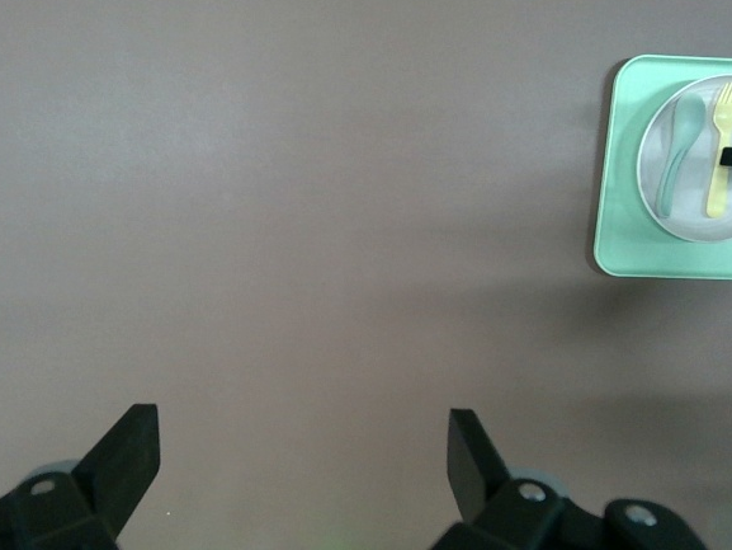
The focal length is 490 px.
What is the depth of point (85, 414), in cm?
63.1
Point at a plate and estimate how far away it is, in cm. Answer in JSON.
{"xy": [688, 222], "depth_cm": 60.4}
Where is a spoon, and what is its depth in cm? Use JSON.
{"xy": [690, 108], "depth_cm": 57.9}
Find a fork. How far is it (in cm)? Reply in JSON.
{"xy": [718, 114], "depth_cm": 58.4}
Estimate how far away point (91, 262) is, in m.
0.60
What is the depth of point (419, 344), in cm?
63.1
